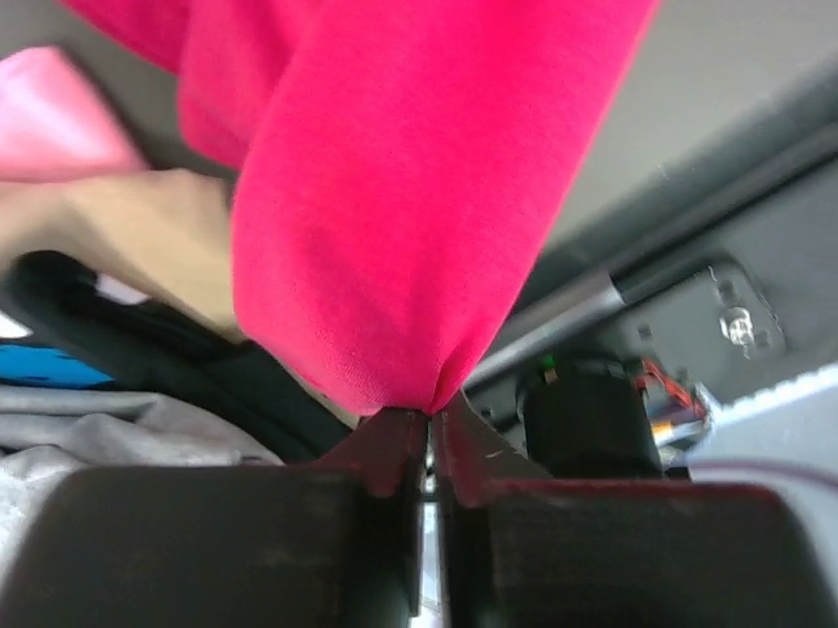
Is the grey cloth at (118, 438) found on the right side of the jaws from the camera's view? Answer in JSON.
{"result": false}

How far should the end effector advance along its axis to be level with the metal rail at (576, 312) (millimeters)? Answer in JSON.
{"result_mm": 87}

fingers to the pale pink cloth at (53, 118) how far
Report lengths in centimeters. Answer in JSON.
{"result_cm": 16.1}

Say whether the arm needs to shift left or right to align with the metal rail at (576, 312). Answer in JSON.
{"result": "right"}

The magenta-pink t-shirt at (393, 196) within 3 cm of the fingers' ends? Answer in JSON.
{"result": false}

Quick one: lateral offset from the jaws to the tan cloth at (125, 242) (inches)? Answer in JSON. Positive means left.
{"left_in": 4.4}

